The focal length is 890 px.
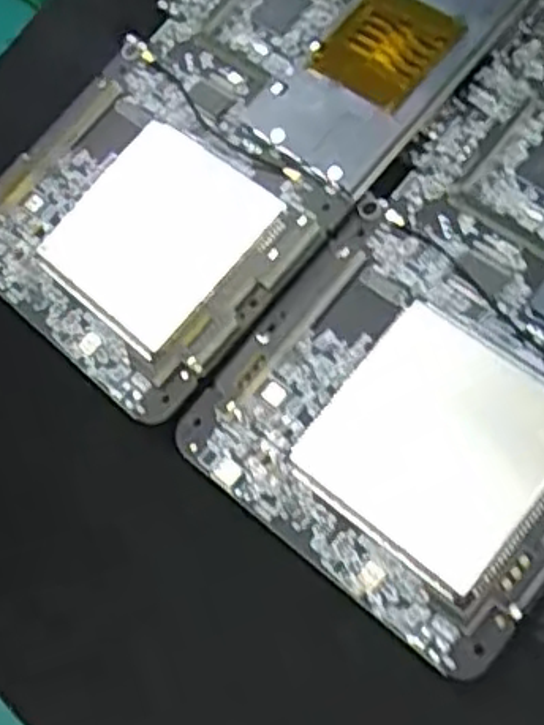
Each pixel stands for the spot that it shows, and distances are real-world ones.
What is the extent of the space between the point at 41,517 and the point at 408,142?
0.108 m

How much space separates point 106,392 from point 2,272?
40 millimetres

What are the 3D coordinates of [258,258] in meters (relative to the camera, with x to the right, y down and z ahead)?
(-0.003, -0.021, 0.180)

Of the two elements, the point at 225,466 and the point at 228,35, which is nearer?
the point at 225,466

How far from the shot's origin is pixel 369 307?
0.581ft

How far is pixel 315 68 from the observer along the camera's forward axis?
0.189 m

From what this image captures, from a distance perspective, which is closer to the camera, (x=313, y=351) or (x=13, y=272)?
(x=313, y=351)

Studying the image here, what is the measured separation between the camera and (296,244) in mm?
180

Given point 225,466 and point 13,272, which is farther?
point 13,272

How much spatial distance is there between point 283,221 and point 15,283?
61mm

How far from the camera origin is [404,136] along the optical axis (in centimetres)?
18.2

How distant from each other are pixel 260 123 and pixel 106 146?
36 mm

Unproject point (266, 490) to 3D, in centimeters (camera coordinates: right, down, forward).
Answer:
(-0.1, 2.4, 17.0)

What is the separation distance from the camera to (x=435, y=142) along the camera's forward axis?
7.22 inches

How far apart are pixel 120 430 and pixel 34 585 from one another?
36 millimetres

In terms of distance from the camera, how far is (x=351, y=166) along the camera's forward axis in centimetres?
18.1

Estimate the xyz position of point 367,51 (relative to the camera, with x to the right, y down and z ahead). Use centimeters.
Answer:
(2.0, -6.5, 18.7)

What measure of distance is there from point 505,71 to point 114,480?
0.381 feet

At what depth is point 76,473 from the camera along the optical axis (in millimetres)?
183

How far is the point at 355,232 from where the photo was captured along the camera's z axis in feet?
0.600

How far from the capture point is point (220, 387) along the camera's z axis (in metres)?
0.177
